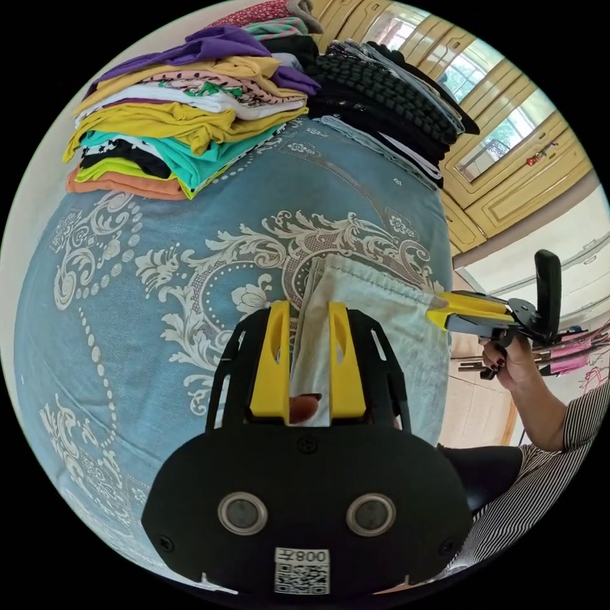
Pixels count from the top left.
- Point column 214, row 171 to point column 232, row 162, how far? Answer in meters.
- 0.105 meters
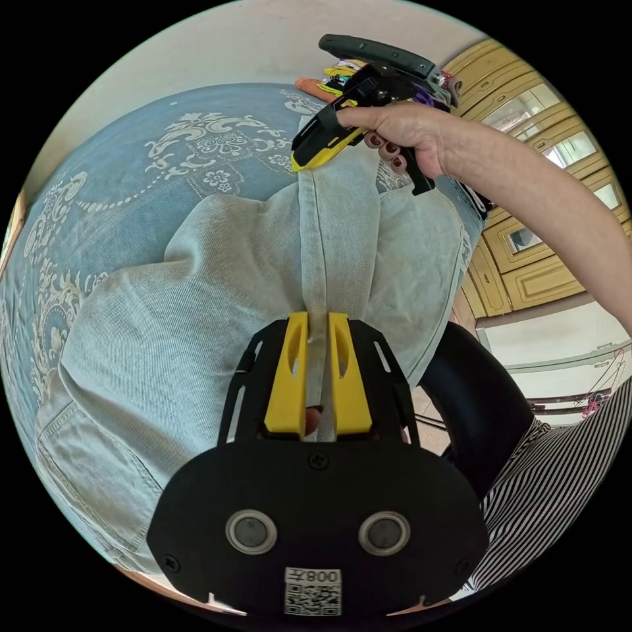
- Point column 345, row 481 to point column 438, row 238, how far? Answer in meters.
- 0.568 meters
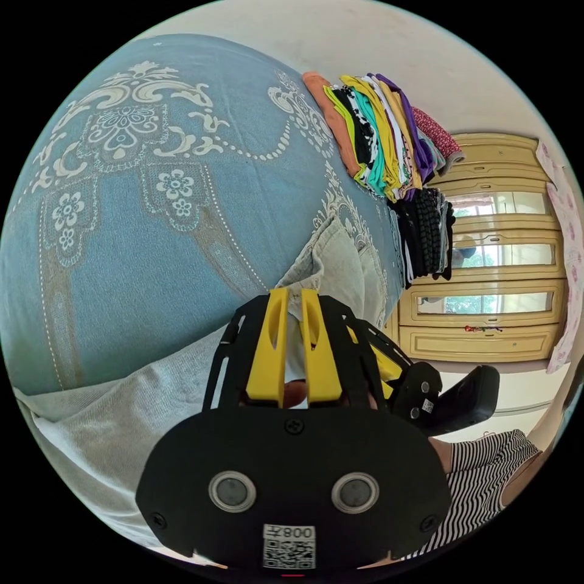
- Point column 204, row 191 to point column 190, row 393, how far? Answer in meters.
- 0.228 meters
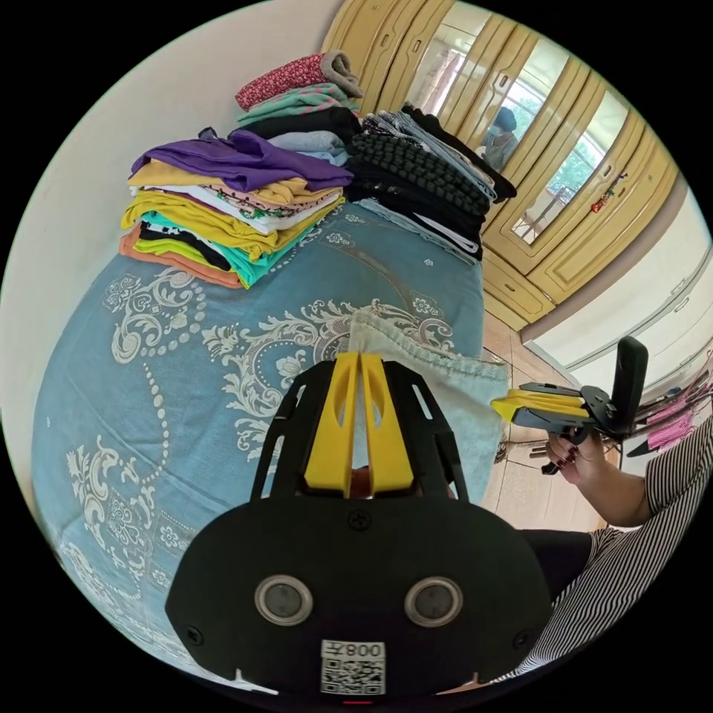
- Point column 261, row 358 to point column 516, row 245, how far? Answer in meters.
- 1.604 meters
